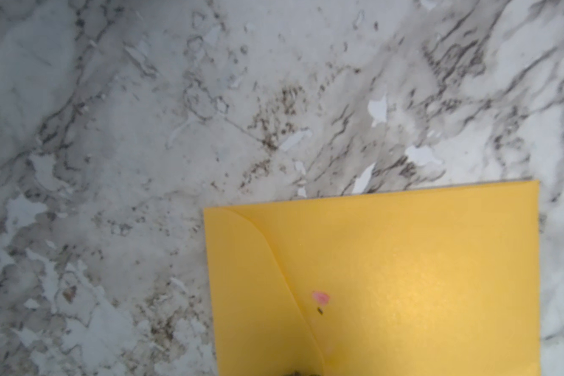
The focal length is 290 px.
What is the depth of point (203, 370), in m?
0.09
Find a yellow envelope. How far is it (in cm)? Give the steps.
Pixel: (413, 297)
Opposite edges: (215, 336), (539, 328)
Size in pixels = √((539 − 215)² + (336 − 328)²) = 324 px
Physical size ≈ 10.1 cm
Depth = focal length × physical size / size in pixels = 290 × 10.1 / 324 = 9.0 cm
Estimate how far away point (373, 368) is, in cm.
8.7
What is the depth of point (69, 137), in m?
0.09
